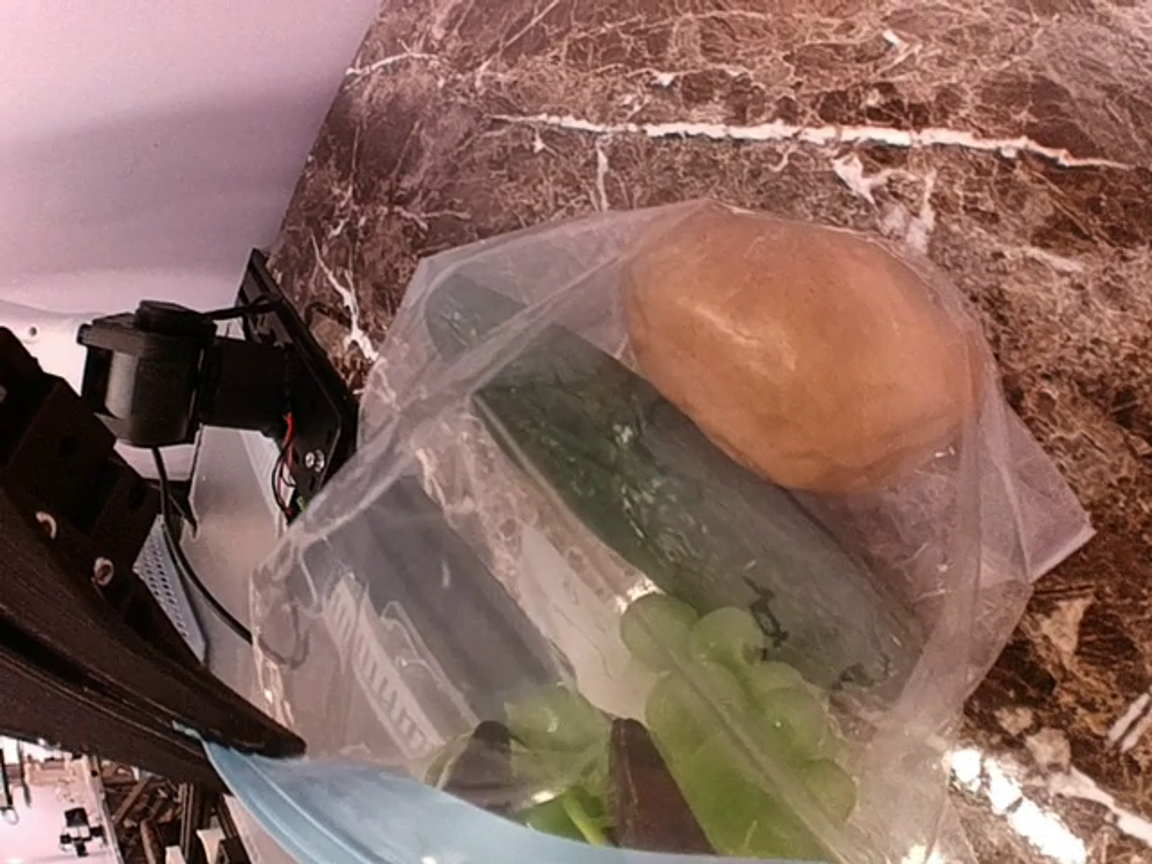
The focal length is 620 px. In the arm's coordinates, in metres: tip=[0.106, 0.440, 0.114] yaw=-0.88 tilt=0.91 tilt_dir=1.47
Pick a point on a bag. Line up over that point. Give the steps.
Bag: pixel (785, 674)
Going straight down, the gripper lands at: (561, 745)
Offset right in the picture ≈ 0.005 m
Offset up in the picture ≈ -0.004 m
Picture right, in the arm's axes = (cos(yaw), sin(yaw)) = (cos(-0.88), sin(-0.88)) = (0.637, -0.771)
Picture up, in the arm's axes = (-sin(yaw), cos(yaw)) = (0.771, 0.637)
Move = offset right × picture right + offset up × picture up = 0.005 × (0.637, -0.771) + (-0.004) × (0.771, 0.637) = (0.000, -0.006) m
Goal = tip + move = (0.106, 0.440) + (0.000, -0.006) = (0.106, 0.434) m
Length of the move = √(0.000² + (-0.006)²) = 0.006 m
Lined up already (within 0.02 m)? 0.006 < 0.02, so yes
